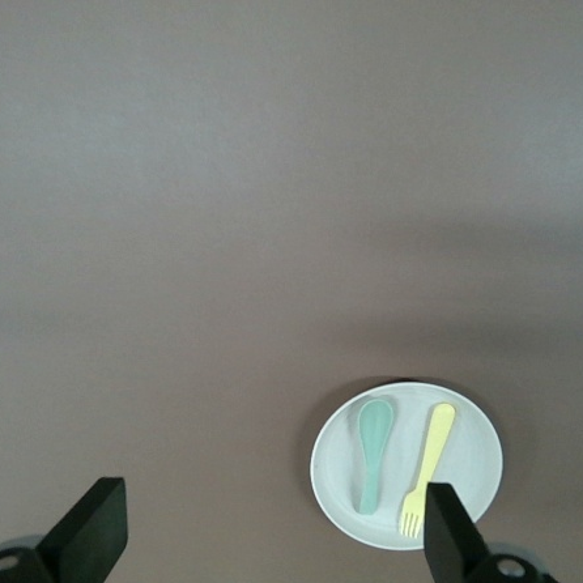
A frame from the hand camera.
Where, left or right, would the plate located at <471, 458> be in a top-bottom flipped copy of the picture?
right
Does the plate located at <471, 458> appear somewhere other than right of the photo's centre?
no
